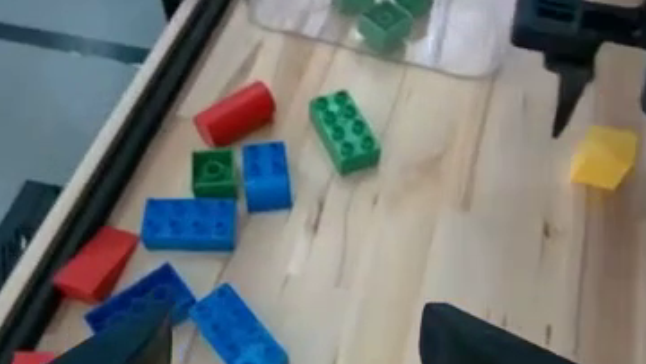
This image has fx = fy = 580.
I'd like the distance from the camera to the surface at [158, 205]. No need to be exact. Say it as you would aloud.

Forty centimetres.

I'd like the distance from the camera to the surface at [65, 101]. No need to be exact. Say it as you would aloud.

One hundred sixty-three centimetres.

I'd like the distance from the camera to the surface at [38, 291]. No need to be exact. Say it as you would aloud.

Thirty-six centimetres.

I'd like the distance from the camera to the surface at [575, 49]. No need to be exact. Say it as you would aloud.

Thirty-five centimetres.

